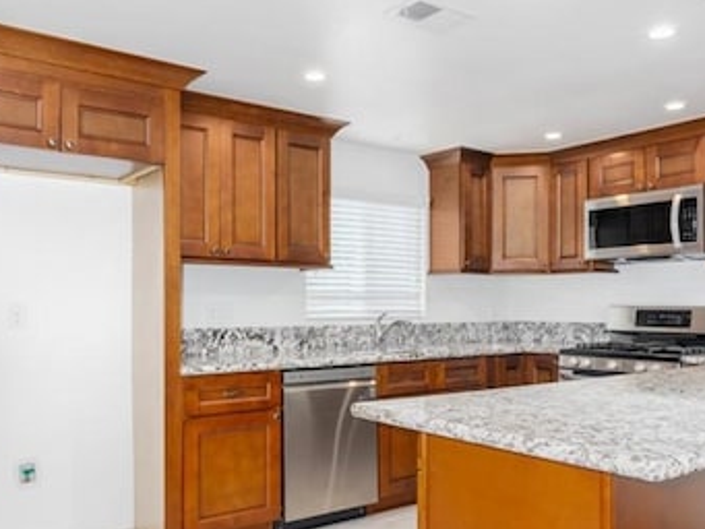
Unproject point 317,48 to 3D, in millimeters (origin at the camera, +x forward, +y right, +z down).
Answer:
(3058, -159, -942)

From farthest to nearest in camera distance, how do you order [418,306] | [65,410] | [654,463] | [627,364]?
[418,306] → [627,364] → [65,410] → [654,463]

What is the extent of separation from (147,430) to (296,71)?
196cm

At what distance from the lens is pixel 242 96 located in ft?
12.2

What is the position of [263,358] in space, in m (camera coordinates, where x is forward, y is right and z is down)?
(3.74, -0.50, 0.53)

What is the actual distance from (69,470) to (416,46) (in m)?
2.74

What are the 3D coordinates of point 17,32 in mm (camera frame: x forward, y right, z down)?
(2800, -1368, -941)

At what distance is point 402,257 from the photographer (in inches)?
198

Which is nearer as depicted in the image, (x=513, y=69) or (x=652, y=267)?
(x=513, y=69)

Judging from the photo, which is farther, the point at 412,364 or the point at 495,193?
the point at 495,193

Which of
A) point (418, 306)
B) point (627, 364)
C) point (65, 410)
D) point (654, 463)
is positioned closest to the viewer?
point (654, 463)

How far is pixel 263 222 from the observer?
388cm

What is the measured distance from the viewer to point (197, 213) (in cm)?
362

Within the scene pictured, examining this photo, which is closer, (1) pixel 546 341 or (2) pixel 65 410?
(2) pixel 65 410

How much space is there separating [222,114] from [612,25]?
1980mm

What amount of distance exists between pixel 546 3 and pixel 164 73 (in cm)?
171

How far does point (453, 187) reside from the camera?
5008mm

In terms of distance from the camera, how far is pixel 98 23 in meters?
2.76

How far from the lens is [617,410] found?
1919mm

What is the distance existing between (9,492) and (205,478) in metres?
1.01

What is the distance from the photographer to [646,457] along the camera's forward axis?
1344 mm

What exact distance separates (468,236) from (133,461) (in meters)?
2.75

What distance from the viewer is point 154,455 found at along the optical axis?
3314 millimetres
